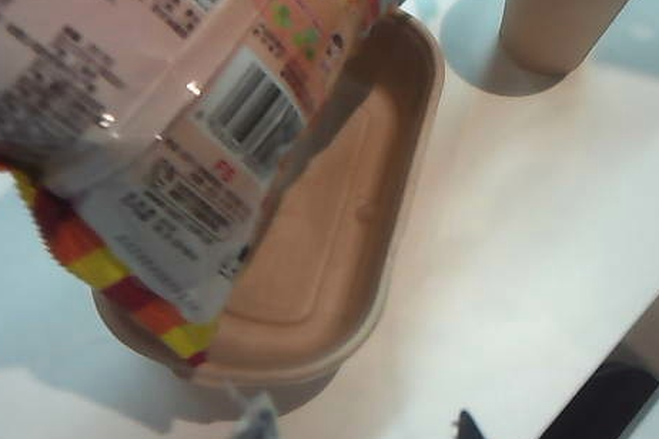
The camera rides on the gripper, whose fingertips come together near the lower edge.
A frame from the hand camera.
(1) Please say distance from gripper finger tip until the bag at x=146, y=46. Use centimeters.
Solution: Approximately 11.1 centimeters.
(2) Must the end effector translate rightward to align with the box at x=360, y=245?
Solution: No
(3) Distance from the jaw tips to the box at x=360, y=245 along the approach axis in centimeters?
Solution: The box at x=360, y=245: 18.5 centimeters.
